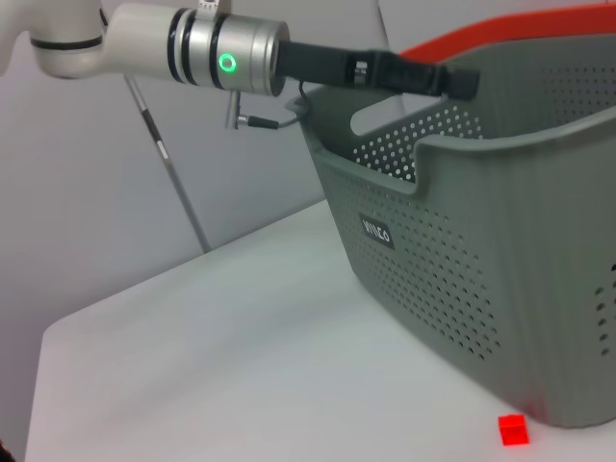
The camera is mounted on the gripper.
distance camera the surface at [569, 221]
291 mm.
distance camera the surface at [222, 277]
761 mm.
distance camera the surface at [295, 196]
890 mm.
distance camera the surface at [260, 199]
872 mm.
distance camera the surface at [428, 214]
367 mm.
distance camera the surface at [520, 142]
272 mm.
